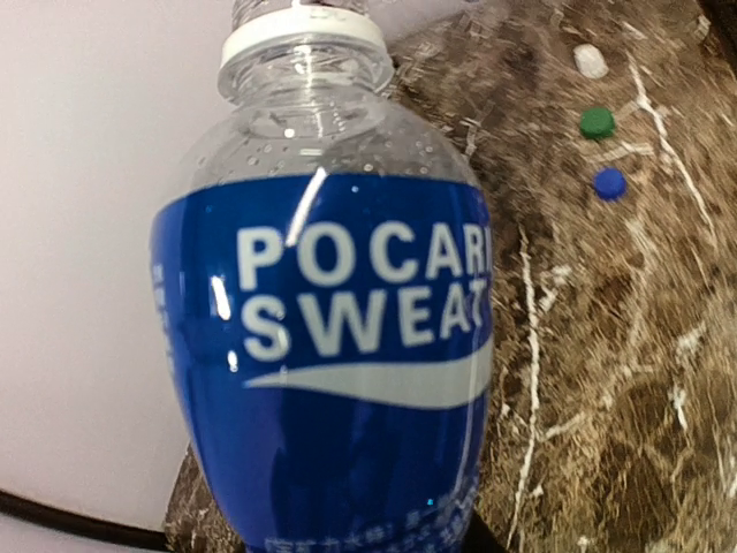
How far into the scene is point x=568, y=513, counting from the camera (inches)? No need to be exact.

8 inches.

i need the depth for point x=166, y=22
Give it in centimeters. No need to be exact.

56 centimeters.

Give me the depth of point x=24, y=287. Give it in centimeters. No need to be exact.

43 centimeters.

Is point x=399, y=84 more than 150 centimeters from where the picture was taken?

No.

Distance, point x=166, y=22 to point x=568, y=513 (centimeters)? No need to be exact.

87 centimeters.

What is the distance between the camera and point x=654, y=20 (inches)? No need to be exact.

13 inches.

